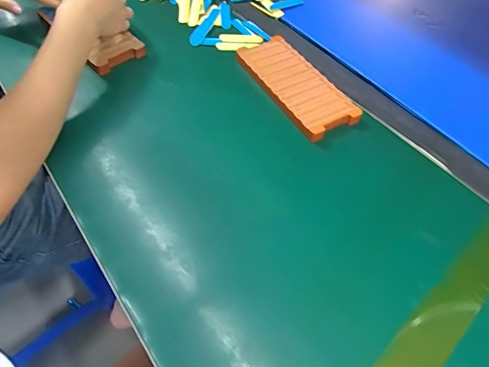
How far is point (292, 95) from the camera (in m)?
0.47
